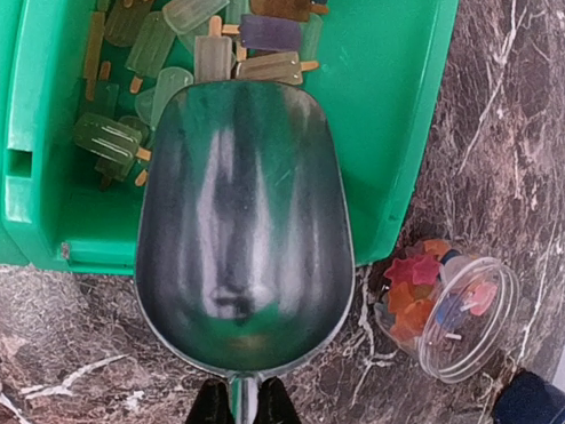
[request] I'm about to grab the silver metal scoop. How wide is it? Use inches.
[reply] 2.2 inches
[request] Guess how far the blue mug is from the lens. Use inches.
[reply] 12.9 inches
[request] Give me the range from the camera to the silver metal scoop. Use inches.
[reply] 3.8 inches
